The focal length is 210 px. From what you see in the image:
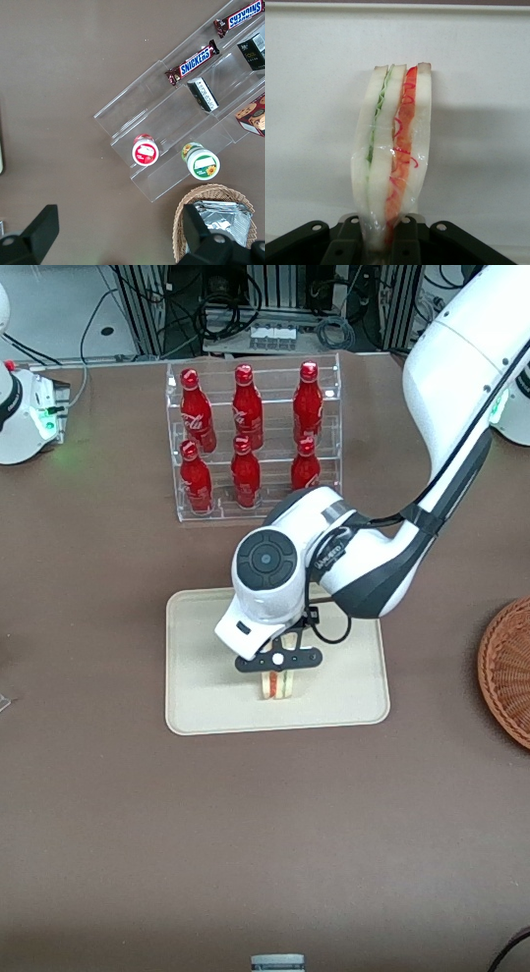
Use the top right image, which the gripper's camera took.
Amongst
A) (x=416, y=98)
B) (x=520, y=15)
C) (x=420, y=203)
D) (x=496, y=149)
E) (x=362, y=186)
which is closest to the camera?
(x=362, y=186)

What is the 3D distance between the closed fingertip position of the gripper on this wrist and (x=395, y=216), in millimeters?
49

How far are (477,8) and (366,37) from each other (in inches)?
3.90

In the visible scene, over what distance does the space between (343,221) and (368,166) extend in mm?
33

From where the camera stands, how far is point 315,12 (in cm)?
19.1

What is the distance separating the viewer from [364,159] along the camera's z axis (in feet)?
0.432

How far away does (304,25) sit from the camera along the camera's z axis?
0.640 ft

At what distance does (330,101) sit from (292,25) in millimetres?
74

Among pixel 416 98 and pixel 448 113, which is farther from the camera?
pixel 448 113

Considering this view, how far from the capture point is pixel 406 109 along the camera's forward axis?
0.489 feet

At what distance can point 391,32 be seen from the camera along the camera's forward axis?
19.2cm

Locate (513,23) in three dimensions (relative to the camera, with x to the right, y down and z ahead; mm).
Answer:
(101, -95, 183)

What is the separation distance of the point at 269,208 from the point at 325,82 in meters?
0.164

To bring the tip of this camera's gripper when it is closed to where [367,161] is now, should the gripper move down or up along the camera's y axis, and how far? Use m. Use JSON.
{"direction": "up", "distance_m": 0.037}

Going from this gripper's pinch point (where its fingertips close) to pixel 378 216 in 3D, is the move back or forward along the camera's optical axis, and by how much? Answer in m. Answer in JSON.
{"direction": "back", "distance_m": 0.048}

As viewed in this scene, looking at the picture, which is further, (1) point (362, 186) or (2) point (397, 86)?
(2) point (397, 86)

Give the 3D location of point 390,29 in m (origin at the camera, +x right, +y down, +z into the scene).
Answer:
(-0.006, -0.092, 0.191)

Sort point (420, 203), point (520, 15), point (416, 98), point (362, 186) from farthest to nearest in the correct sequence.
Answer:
point (420, 203) → point (520, 15) → point (416, 98) → point (362, 186)

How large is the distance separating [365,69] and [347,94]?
2.9cm

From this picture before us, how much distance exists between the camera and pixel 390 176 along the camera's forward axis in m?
0.124

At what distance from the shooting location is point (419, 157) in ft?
0.434

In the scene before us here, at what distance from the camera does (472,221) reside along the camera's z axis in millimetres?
239

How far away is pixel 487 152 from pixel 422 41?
126 millimetres

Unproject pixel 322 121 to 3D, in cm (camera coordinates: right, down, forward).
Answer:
(-7.6, -1.1, 21.8)

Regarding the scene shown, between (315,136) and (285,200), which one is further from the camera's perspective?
(285,200)

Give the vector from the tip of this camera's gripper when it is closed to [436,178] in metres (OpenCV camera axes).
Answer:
(0.050, -0.006, 0.064)

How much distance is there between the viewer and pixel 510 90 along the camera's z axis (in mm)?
198
